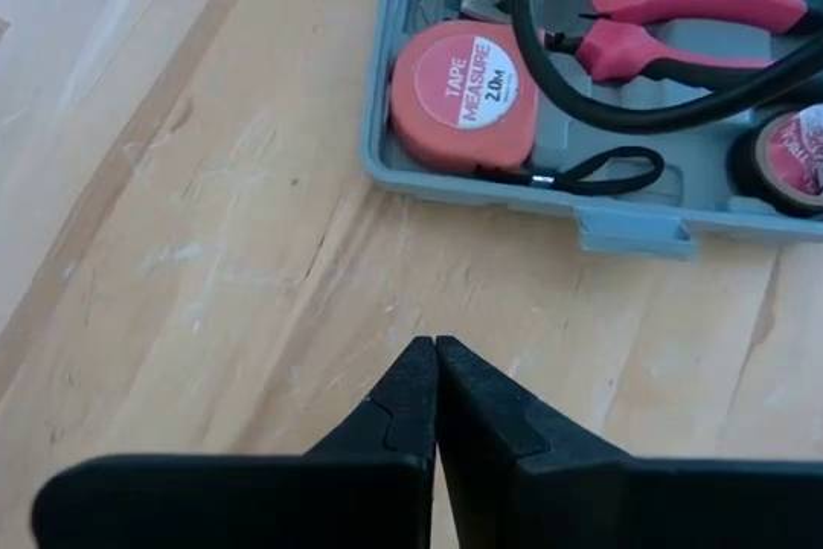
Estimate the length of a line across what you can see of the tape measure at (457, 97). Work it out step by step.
Real size ≈ 6.0 cm
Endpoints: (390, 97), (537, 97)
Apparent size = 537 - 390 = 147 px
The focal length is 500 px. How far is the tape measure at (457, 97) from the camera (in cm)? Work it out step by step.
Distance = focal length * real size / apparent size = 500 * 6.0 / 147 = 20.4 cm
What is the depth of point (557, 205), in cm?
19.9
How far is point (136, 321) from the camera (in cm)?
20.3
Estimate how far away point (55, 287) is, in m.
0.205
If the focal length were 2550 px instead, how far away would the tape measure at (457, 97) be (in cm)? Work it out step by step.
Distance = focal length * real size / apparent size = 2550 * 6.0 / 147 = 104.1 cm
